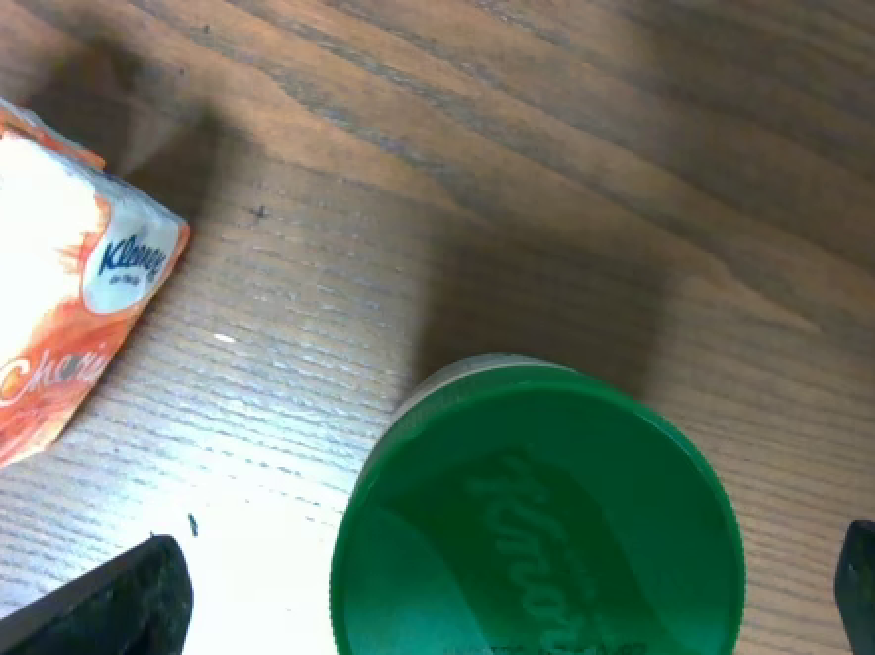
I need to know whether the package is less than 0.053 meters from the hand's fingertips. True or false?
False
